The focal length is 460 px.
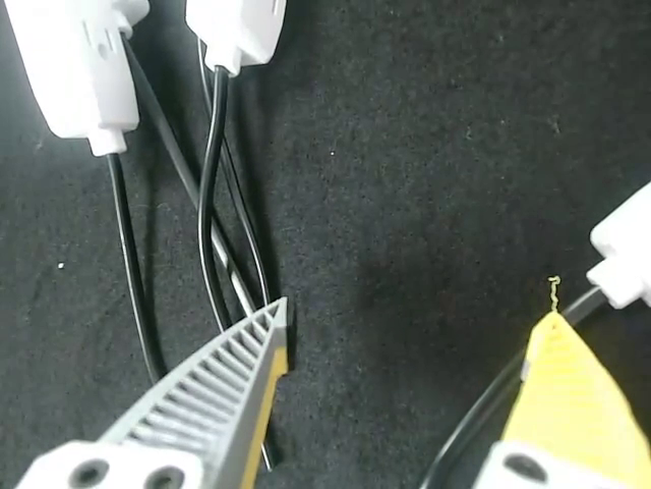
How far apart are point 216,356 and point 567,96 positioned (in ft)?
0.400

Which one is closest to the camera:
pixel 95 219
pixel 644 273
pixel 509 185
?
pixel 644 273

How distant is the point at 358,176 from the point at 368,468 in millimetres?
91

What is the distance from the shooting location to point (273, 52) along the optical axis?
0.493ft

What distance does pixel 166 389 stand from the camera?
9.3cm

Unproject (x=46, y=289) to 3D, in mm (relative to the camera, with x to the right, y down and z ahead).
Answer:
(-103, 20, 178)

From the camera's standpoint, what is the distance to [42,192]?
0.596 feet

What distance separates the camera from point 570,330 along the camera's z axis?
0.374 ft

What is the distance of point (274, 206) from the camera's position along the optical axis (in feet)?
0.511

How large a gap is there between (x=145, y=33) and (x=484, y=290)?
0.149 metres

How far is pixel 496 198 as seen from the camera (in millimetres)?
138

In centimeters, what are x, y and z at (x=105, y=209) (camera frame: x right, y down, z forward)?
(-7.8, -1.1, 17.3)

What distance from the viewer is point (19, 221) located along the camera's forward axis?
183 millimetres

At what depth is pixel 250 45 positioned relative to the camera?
0.142m

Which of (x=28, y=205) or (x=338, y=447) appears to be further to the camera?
(x=28, y=205)

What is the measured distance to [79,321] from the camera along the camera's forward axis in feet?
0.567

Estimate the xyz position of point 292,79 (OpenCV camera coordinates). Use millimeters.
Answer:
(-8, -53, 157)

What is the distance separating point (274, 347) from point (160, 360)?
70mm

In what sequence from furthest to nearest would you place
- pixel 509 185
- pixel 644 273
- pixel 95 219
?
pixel 95 219
pixel 509 185
pixel 644 273

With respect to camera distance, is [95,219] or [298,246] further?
[95,219]

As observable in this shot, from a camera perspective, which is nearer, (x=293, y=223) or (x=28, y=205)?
(x=293, y=223)

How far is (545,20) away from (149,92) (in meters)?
0.132
